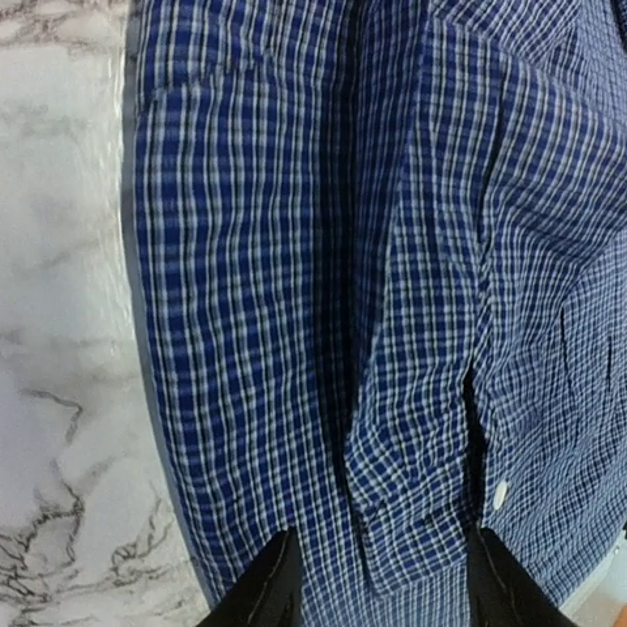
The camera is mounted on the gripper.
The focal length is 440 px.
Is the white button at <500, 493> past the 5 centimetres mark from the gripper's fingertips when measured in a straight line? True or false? true
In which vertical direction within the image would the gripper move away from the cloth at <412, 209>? down
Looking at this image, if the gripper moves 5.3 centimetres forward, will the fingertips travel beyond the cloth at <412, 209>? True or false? false
